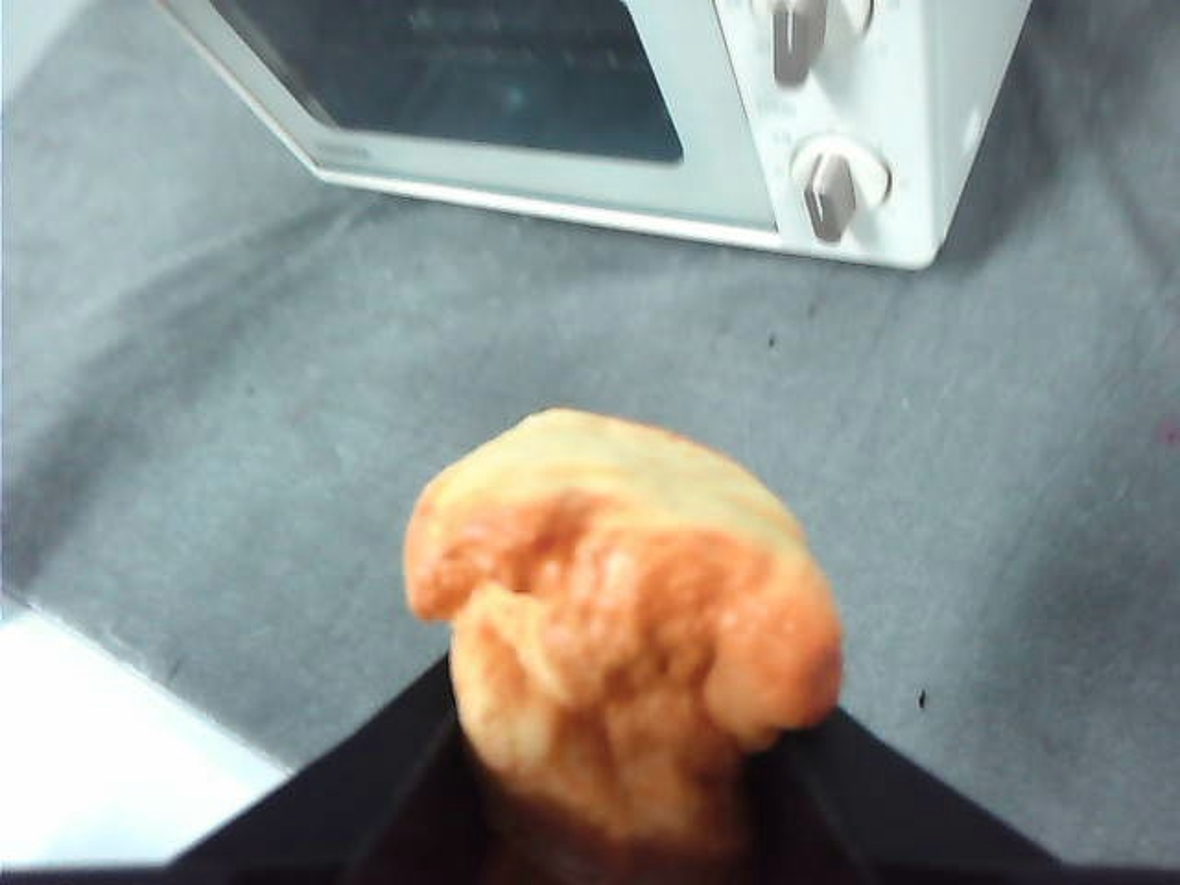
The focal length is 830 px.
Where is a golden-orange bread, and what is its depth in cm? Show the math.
Position in the image: (618, 611)
Edges: (455, 698), (830, 588)
Size in the image = √((830 - 455)² + (698 - 588)²) = 391 px
True size ≈ 3.9 cm
Depth = focal length × true size / size in the image = 830 × 3.9 / 391 = 8.3 cm
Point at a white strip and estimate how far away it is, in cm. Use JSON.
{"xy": [93, 777], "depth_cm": 40.4}
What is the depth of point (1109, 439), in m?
0.31
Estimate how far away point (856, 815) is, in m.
0.07
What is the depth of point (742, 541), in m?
0.08
